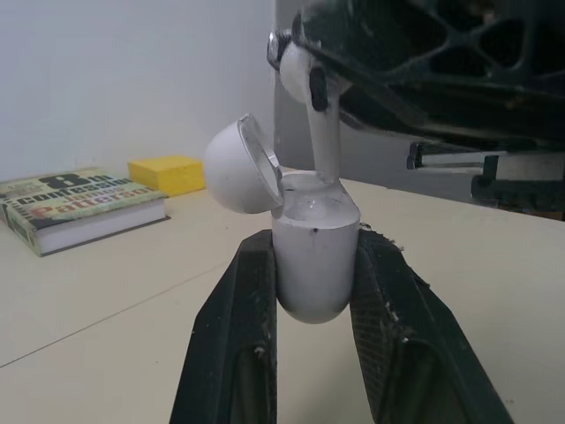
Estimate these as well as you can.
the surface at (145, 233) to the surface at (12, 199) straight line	16.8 cm
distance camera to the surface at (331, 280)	7.7 cm
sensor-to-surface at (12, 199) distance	41.8 cm
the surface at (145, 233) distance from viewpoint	42.0 cm
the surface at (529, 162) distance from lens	8.2 cm
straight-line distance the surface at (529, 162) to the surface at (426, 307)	4.8 cm
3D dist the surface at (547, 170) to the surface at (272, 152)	6.4 cm
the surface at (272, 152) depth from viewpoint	8.1 cm
